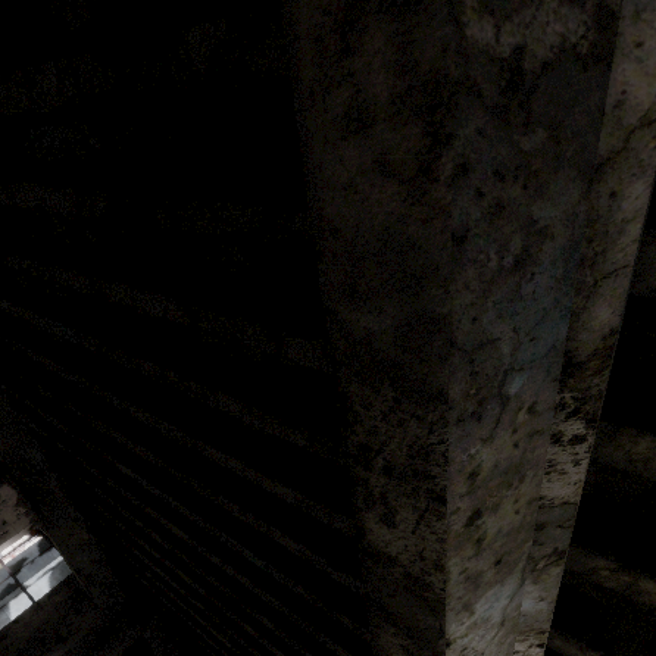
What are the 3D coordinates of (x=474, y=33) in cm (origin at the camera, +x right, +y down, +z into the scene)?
(18, -35, 60)

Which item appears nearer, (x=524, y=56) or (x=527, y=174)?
(x=524, y=56)

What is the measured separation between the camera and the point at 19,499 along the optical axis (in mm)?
5943

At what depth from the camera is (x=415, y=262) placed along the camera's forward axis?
29.5 inches

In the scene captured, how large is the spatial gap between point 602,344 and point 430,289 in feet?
1.52

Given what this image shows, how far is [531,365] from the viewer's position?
92 cm

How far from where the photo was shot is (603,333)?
94 centimetres

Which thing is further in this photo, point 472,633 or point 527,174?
point 472,633

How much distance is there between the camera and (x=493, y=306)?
2.61 feet

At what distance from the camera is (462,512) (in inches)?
39.0

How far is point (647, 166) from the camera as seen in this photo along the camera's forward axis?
0.80 meters

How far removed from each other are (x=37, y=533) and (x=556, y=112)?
1169cm

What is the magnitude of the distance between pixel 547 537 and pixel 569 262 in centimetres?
81

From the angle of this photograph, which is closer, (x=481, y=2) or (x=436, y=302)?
(x=481, y=2)

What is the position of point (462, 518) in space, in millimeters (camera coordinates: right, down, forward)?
(300, 425, 1000)

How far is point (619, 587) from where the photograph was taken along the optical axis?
1447mm

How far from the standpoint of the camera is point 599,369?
983 mm

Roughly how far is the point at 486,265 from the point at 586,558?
1.29m

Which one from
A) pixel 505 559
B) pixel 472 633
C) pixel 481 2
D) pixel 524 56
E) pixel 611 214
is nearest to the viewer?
pixel 481 2

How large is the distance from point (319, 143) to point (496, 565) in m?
1.10

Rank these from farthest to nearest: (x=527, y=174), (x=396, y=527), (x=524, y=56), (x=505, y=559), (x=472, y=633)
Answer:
(x=472, y=633), (x=505, y=559), (x=396, y=527), (x=527, y=174), (x=524, y=56)

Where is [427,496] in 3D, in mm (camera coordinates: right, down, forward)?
(215, 365, 976)

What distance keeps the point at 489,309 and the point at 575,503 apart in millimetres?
727
